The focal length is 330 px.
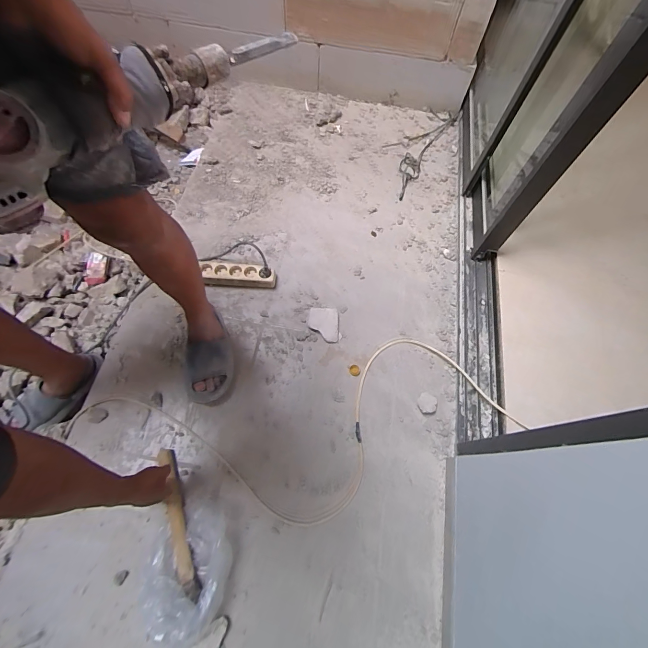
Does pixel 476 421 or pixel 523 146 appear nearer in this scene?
pixel 476 421

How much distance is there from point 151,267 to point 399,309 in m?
0.683

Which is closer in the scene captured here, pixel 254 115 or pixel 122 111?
pixel 122 111

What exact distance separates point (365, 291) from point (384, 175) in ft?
1.657

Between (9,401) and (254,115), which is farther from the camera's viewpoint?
(254,115)

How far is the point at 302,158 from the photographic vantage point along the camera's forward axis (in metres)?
1.264

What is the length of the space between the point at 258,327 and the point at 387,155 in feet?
2.789

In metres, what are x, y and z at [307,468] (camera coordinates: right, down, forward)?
(-0.041, 0.358, 0.822)

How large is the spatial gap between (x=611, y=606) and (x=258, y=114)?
78.47 inches

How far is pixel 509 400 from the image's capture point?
34.17 inches

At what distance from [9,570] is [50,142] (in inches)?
37.31

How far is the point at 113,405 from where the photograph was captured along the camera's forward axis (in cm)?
86.6

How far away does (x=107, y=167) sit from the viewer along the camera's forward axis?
440 millimetres

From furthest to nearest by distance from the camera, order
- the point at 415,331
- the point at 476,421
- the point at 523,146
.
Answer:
the point at 523,146, the point at 415,331, the point at 476,421

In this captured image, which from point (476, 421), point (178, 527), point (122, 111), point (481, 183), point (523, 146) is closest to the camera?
point (122, 111)

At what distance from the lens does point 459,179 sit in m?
1.237

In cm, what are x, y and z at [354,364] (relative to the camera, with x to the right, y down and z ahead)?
(8.5, 11.5, 92.7)

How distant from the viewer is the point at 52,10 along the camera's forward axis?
0.313m

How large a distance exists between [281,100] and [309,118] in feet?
0.546

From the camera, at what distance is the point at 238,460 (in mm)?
824

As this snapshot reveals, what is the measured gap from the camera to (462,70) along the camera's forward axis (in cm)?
125.0

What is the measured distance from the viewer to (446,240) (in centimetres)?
112.2

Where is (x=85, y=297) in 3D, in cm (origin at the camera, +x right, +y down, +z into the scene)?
(-78.7, -8.6, 109.2)
